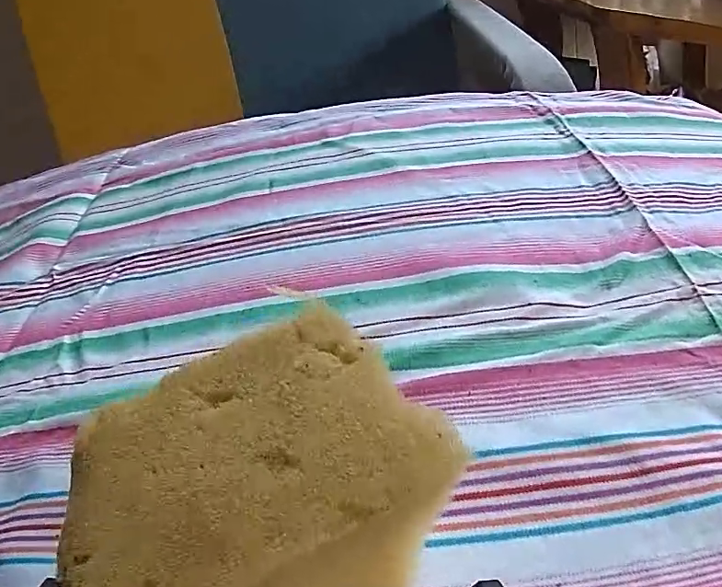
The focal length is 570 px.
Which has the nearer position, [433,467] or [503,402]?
[433,467]

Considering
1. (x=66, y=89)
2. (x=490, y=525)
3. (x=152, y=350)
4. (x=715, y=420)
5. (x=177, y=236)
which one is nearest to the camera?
(x=490, y=525)

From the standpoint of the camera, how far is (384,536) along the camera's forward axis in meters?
0.097

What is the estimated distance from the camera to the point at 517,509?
161mm

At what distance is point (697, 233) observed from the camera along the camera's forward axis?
0.269 metres

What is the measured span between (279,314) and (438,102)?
265 mm

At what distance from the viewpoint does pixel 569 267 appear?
0.839ft

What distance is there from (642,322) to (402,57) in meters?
0.787

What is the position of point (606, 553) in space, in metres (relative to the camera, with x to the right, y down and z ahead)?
(0.076, 0.071, 0.145)

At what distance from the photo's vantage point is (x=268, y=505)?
0.095m

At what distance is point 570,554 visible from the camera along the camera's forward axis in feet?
0.479

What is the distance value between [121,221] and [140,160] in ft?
0.334

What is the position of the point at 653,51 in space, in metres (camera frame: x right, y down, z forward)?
(0.489, -0.427, 0.792)

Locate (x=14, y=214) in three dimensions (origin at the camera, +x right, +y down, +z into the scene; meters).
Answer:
(-0.285, -0.082, 0.414)

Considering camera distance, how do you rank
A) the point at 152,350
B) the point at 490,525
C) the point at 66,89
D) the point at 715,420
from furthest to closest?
1. the point at 66,89
2. the point at 152,350
3. the point at 715,420
4. the point at 490,525

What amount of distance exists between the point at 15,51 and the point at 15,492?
1.023 metres

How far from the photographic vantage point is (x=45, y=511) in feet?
0.575

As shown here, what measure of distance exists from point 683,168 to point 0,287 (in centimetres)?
45.2

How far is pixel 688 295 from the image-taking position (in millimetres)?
231

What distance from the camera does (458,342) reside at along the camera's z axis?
0.222 metres

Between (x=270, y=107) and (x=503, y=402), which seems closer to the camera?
(x=503, y=402)

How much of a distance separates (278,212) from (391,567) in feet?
0.831
